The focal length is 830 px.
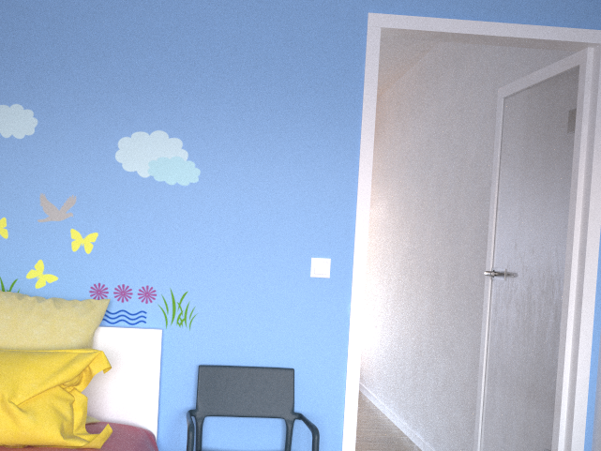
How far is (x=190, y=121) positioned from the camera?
3.38 m

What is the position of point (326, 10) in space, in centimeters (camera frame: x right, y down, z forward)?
(10, -86, 345)

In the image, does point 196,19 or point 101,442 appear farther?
point 196,19

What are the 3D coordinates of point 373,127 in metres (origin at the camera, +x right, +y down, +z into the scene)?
(0.30, -0.39, 3.44)

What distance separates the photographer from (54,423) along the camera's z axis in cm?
260

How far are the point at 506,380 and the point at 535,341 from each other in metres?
0.36

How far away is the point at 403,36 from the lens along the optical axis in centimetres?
358

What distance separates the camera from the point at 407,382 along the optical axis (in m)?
6.80

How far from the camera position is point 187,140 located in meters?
3.38

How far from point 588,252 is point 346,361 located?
1.11 metres

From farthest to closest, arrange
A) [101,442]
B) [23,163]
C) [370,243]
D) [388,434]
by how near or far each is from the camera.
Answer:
[370,243], [388,434], [23,163], [101,442]

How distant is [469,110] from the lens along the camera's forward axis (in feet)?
18.6

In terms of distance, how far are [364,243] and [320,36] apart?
0.86m

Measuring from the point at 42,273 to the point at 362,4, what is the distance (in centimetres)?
169

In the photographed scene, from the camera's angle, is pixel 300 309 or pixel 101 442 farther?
pixel 300 309

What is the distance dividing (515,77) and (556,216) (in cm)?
130

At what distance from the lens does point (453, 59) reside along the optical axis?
6.14 m

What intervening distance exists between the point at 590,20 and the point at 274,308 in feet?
5.79

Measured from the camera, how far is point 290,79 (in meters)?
3.43

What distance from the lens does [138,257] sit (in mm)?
3342

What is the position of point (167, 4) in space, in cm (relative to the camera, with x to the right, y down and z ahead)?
(-53, -88, 338)

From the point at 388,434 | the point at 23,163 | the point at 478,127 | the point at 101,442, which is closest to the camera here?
the point at 101,442

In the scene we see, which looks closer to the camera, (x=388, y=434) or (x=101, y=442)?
(x=101, y=442)
